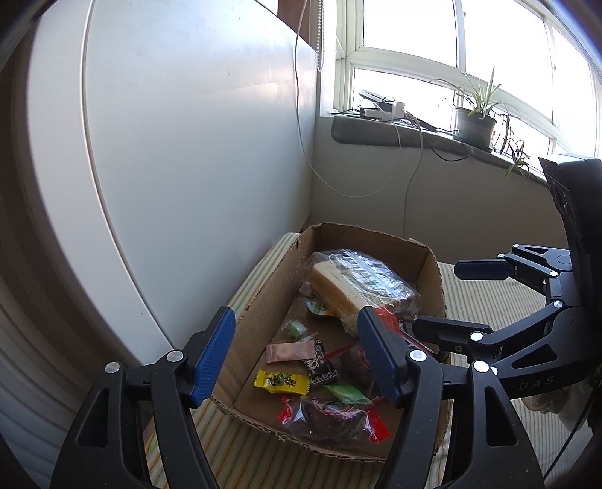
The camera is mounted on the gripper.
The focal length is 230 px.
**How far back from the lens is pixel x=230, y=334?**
From the viewpoint of this photo, pixel x=230, y=334 is 0.103 meters away.

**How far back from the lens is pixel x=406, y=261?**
From the viewpoint of this photo, pixel x=406, y=261 is 0.291 meters away.

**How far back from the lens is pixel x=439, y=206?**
From the viewpoint of this photo, pixel x=439, y=206 is 0.595 meters away.

